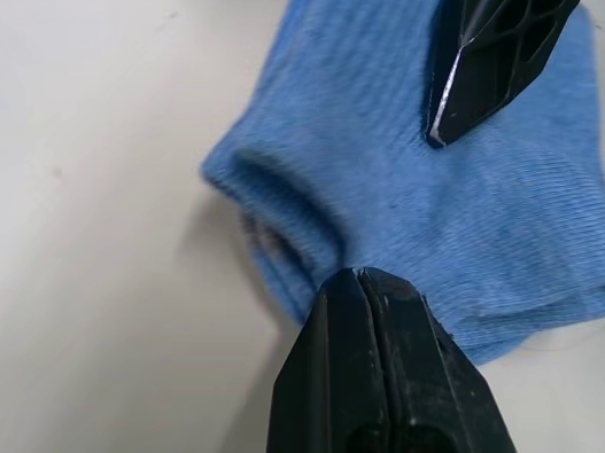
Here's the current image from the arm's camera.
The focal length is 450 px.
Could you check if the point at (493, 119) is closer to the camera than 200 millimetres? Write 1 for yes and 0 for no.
1
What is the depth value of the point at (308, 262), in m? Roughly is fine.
0.10
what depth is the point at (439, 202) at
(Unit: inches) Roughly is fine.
4
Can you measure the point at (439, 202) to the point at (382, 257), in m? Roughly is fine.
0.02
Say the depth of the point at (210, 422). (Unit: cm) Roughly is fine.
9
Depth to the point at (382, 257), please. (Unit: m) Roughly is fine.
0.10
